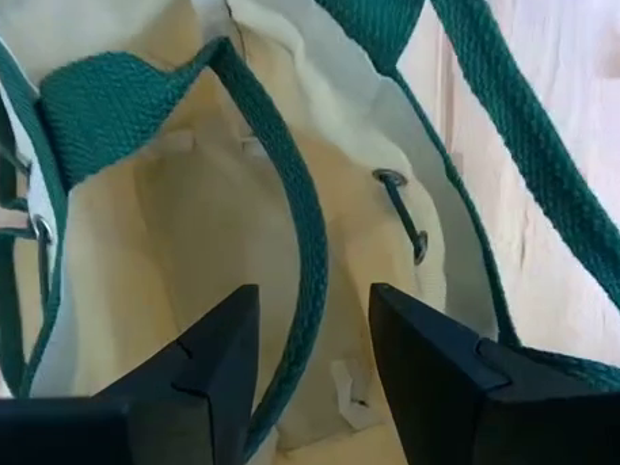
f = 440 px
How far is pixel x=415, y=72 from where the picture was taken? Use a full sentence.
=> In camera coordinates, pixel x=415, y=72 has a depth of 25 centimetres.
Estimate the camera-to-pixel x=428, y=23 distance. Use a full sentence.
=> Looking through the camera, pixel x=428, y=23 is about 25 centimetres away.
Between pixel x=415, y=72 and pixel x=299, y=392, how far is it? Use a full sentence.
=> The distance of pixel x=299, y=392 from pixel x=415, y=72 is about 18 centimetres.
